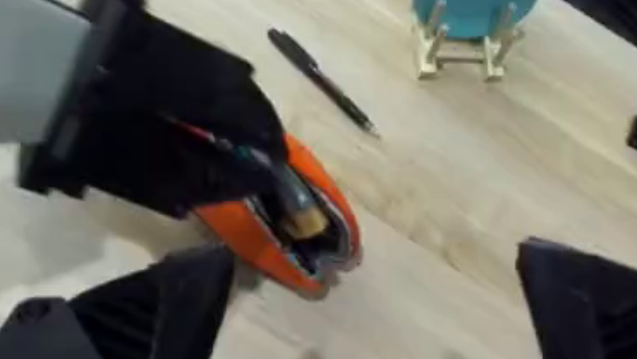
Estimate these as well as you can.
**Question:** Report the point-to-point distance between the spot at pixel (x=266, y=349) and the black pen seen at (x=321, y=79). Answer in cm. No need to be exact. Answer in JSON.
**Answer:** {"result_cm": 25}

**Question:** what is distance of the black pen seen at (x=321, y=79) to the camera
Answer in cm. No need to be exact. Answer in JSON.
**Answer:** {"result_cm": 60}

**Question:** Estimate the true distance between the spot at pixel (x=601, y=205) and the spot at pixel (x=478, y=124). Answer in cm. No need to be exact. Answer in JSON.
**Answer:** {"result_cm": 14}

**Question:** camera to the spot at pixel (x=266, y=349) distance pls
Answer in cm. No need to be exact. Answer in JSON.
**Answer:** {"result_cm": 52}

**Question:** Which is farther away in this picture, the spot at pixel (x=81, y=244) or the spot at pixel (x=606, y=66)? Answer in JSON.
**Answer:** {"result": "spot at pixel (x=606, y=66)"}

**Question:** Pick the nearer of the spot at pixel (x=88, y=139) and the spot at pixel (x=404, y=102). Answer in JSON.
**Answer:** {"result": "spot at pixel (x=88, y=139)"}

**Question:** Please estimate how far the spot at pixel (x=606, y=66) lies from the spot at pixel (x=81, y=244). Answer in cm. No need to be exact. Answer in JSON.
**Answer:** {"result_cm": 53}

